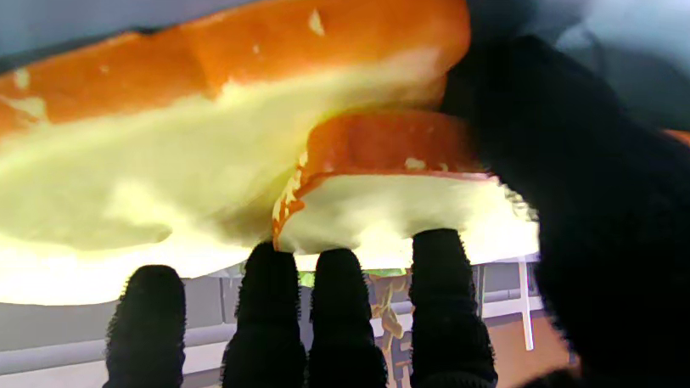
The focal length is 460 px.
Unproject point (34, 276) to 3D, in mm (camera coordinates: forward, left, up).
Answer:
(120, 84, -22)

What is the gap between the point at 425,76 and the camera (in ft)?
0.259

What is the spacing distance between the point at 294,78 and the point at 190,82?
1.6 centimetres

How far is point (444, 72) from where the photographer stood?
8.0 centimetres

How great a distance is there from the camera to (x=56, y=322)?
419 mm

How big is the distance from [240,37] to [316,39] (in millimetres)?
11

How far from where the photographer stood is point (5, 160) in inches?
2.88

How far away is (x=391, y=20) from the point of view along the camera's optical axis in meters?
0.071

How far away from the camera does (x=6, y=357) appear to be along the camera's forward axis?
386 millimetres

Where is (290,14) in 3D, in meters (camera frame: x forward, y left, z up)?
(0.071, 0.008, 0.027)

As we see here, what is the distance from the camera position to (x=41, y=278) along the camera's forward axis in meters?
0.123

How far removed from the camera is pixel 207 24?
0.232ft

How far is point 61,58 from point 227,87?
0.085 feet

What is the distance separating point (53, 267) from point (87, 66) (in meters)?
0.073

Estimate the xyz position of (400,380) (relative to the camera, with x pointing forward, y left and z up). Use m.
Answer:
(0.695, -0.083, -0.284)

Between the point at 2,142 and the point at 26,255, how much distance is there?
0.047m

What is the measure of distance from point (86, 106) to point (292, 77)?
0.032m

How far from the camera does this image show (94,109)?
0.070 m
